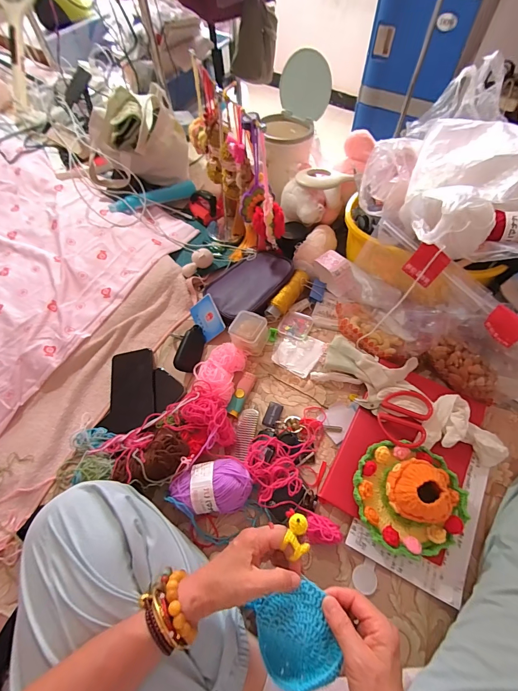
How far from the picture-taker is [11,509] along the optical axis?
497 millimetres

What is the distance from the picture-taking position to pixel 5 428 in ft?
1.852

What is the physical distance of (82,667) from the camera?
0.941 ft

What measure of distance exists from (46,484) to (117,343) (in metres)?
0.259

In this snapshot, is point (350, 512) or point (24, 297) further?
point (24, 297)

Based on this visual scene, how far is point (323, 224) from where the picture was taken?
2.313 ft

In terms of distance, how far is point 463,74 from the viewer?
0.561 meters

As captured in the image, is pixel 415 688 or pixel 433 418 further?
pixel 433 418

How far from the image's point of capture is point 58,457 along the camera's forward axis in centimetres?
53.1

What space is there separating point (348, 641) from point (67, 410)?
517 mm

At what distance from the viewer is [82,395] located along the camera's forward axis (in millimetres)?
587

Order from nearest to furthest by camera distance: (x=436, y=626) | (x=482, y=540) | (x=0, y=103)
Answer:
(x=436, y=626), (x=482, y=540), (x=0, y=103)

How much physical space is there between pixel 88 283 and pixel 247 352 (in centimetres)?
37.4

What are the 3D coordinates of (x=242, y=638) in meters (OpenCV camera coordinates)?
(-0.020, 0.347, 0.389)

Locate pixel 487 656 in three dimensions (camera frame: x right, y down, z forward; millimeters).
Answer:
(241, 329, 348)

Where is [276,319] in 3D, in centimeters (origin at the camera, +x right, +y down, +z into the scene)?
(3.3, -5.0, 62.4)

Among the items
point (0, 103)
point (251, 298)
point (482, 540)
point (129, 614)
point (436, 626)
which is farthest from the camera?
point (0, 103)

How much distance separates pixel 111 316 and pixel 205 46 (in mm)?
1068

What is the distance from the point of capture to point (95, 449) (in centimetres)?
51.6

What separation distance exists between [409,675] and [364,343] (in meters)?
0.434

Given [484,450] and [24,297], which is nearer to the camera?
[484,450]

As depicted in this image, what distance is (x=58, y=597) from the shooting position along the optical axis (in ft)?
1.097

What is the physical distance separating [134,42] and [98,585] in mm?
1417
